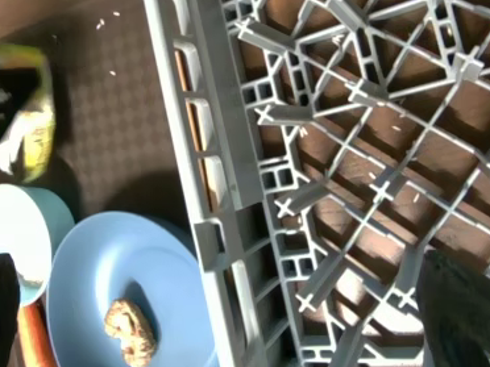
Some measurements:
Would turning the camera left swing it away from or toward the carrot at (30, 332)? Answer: toward
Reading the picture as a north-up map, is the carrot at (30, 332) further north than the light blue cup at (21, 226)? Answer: no
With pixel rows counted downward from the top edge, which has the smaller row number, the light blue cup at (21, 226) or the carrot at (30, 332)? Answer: the light blue cup
